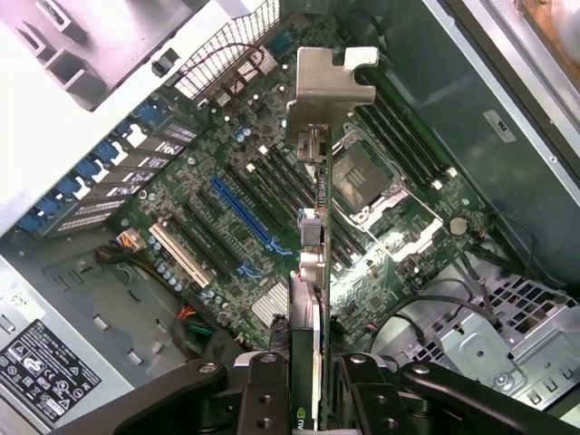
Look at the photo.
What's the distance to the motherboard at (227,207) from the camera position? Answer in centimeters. It's about 38.5 cm away.
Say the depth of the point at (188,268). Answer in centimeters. Maybe 37.8 cm.
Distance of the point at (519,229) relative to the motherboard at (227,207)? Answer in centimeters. Roughly 30.8 cm in a straight line.
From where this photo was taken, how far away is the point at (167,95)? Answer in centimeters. That's 28.4 cm.
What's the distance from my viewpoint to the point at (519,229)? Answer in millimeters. I'd estimate 367 mm.
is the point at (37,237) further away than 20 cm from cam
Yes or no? yes
